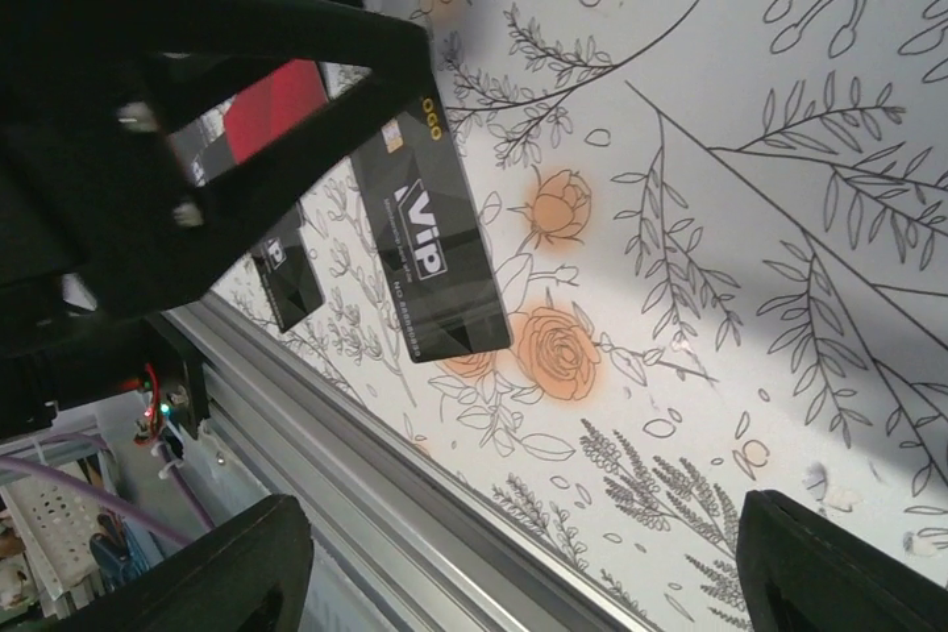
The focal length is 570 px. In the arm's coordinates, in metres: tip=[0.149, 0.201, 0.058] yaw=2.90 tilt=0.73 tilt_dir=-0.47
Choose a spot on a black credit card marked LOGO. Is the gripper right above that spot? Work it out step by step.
Black credit card marked LOGO: at (412, 200)
Going straight down, the gripper lands at: (683, 414)
Offset right in the picture ≈ -0.096 m
Offset up in the picture ≈ 0.045 m
Picture right, in the arm's axes = (cos(yaw), sin(yaw)) = (cos(2.90), sin(2.90)) = (-0.971, 0.239)
Picture up, in the arm's axes = (-sin(yaw), cos(yaw)) = (-0.239, -0.971)
Move = offset right × picture right + offset up × picture up = -0.096 × (-0.971, 0.239) + 0.045 × (-0.239, -0.971) = (0.082, -0.067) m
New position = tip + move = (0.149, 0.201) + (0.082, -0.067) = (0.231, 0.134) m
Length of the move = √(0.082² + (-0.067)²) = 0.106 m
Lined up (within 0.02 m)? 0.106 ≥ 0.02, so no
